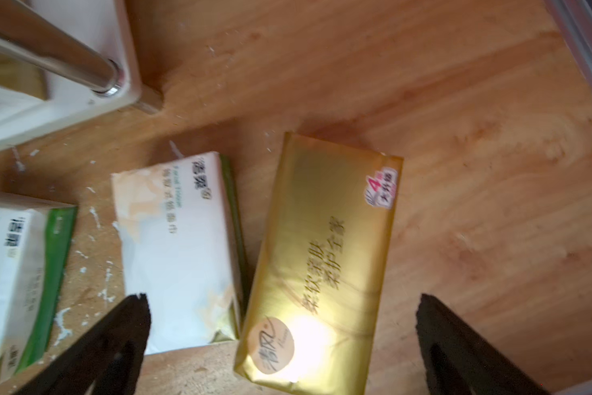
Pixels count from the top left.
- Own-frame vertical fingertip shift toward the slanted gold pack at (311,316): down
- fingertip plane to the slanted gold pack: 54 millimetres
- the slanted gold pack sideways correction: 16 millimetres to the right
